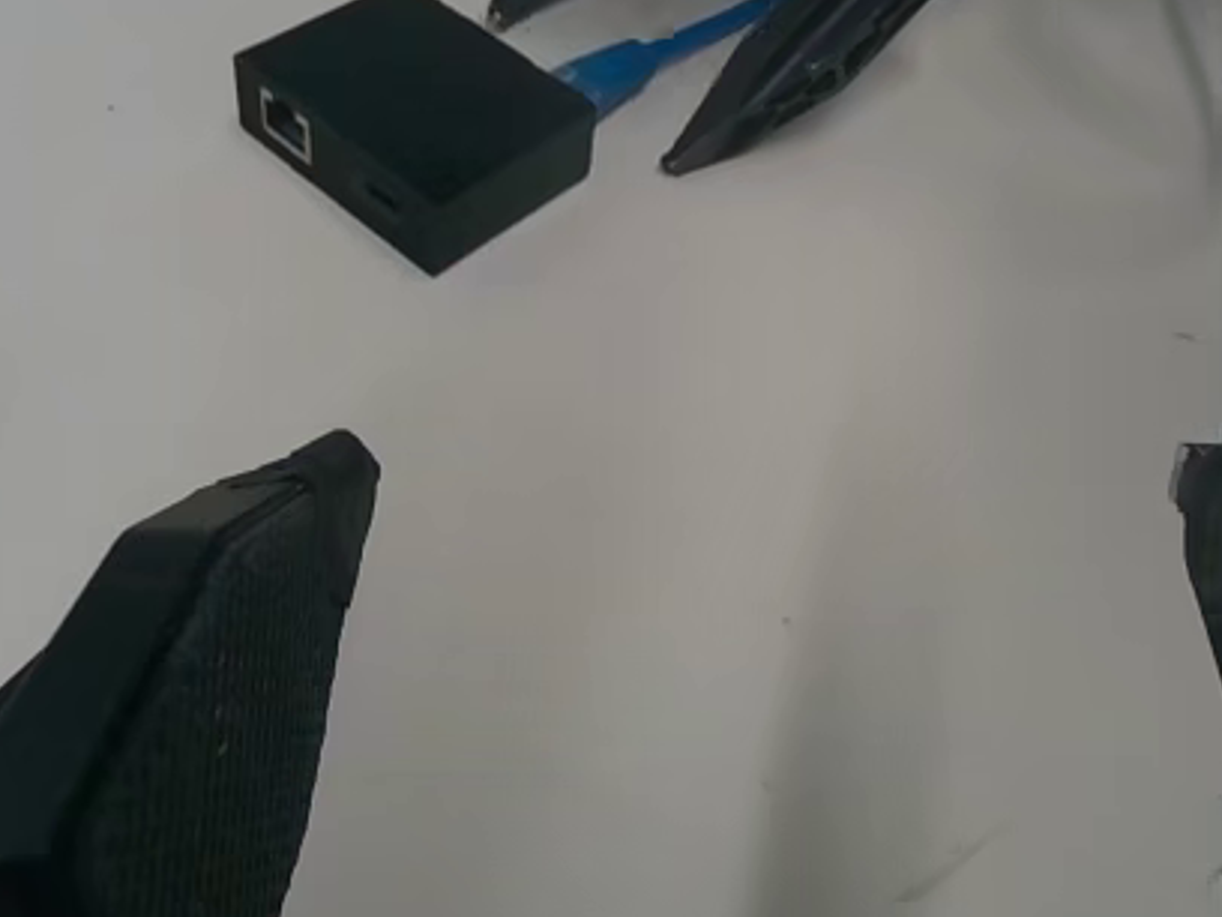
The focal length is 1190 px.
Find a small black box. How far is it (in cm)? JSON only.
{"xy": [438, 136], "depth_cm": 21.6}
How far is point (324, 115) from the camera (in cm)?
21.4
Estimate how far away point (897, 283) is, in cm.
23.6
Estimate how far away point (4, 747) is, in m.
0.060
